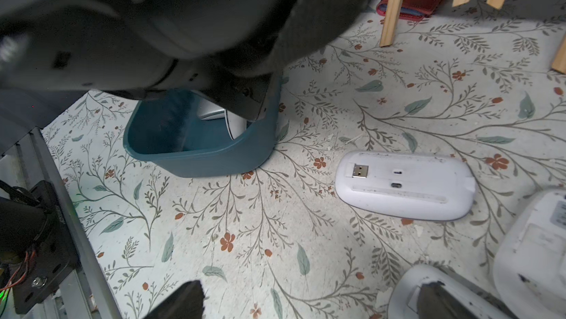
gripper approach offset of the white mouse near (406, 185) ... 10.0 cm.
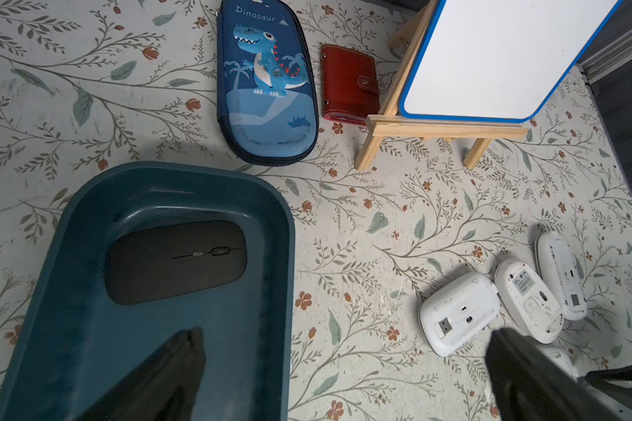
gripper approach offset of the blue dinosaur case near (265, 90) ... 27.7 cm.
